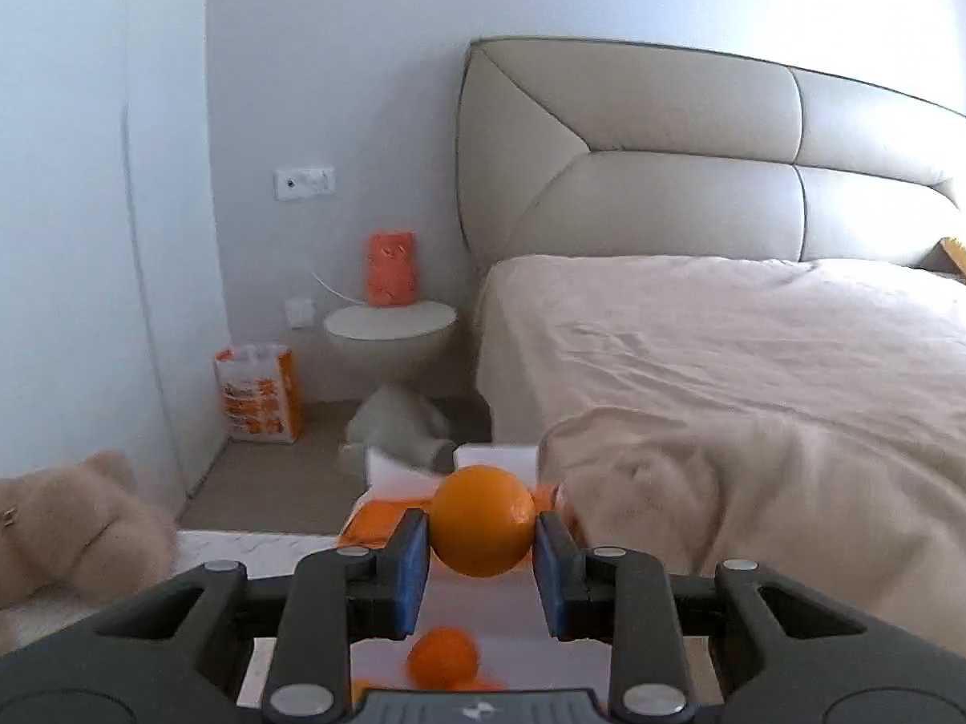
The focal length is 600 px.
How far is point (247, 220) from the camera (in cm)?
156.0
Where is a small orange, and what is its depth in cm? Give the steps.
Position in the image: (482, 510)
Opposite edges: (481, 465), (481, 576)
Apparent size = 576 - 465 = 111 px
Real size: about 2.4 cm
Distance from the camera = focal length * real size / apparent size = 600 * 2.4 / 111 = 13.0 cm
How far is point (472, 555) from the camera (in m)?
0.121
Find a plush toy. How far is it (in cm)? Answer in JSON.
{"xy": [77, 528], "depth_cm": 33.8}
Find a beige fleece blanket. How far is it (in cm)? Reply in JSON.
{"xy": [865, 430], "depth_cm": 30.1}
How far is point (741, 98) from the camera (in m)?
1.328
